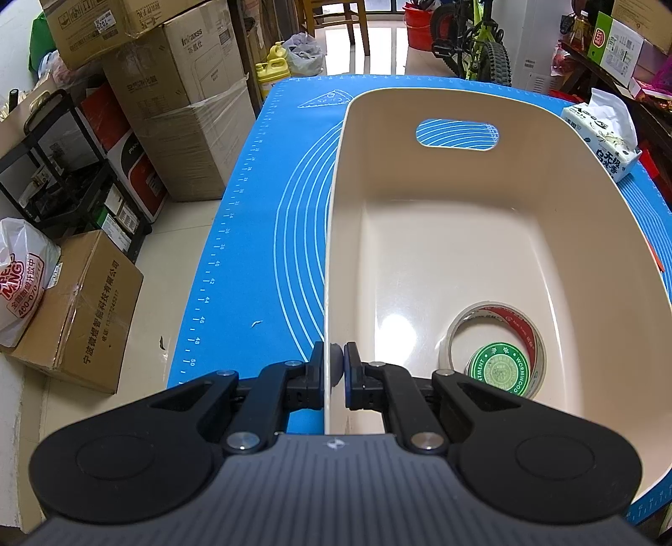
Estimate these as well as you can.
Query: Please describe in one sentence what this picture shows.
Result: A black two-fingered gripper is positioned over the edge of a cream-coloured bin on a blue mat, with cardboard boxes and other household items in the surrounding room.
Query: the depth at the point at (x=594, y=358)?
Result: Estimated at 17.2 cm.
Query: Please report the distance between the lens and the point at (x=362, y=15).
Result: It's about 133.2 cm away.
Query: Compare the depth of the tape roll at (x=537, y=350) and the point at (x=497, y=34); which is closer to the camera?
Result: The tape roll at (x=537, y=350) is nearer the lens.
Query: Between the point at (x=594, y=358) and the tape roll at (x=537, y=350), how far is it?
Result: Just about 5.2 cm.
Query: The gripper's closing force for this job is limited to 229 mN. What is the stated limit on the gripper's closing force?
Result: 229 mN
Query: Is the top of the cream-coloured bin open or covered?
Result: The top of the bin is open.
